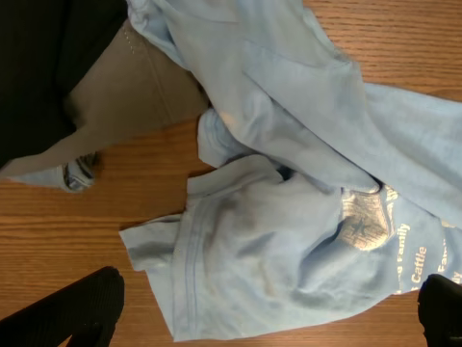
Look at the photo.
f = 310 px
Laterally, the white lettering @ <419, 264> lies away from the gripper tips by 0.151 m right.
Distance from the fingertips to the black garment @ <22, 78>: 0.175 m.
Moving straight along its axis, the tool tip reaches the level of the white lettering @ <419, 264> after 0.177 m.
